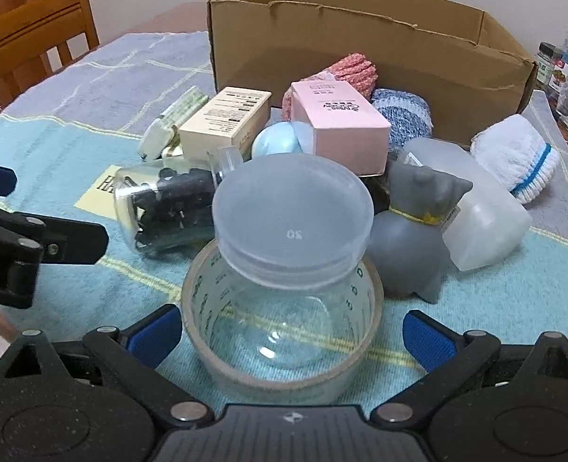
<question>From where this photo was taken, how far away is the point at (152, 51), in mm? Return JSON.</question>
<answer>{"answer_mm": 452}</answer>
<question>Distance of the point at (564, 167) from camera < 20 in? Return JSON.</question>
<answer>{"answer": true}</answer>
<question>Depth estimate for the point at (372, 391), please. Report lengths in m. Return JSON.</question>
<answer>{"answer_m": 0.151}</answer>
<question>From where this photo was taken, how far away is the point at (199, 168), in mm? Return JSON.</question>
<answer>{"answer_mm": 202}</answer>
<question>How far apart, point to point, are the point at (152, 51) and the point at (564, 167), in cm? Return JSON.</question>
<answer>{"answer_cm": 56.7}</answer>
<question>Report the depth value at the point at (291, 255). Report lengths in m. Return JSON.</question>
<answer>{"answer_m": 0.099}</answer>
